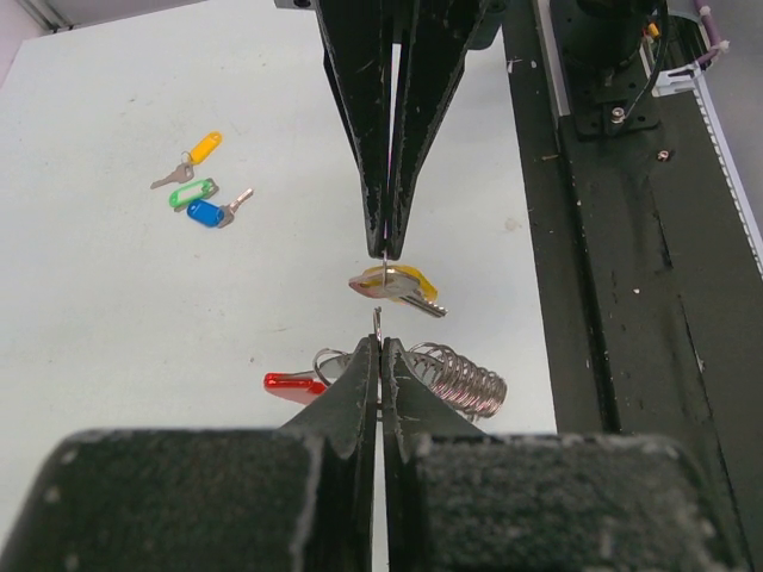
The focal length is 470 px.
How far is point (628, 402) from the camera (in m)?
0.332
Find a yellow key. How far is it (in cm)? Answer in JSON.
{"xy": [212, 140], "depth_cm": 53.2}
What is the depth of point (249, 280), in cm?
44.6
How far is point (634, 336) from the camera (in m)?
0.349
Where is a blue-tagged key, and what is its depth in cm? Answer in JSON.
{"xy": [203, 211], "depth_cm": 48.5}
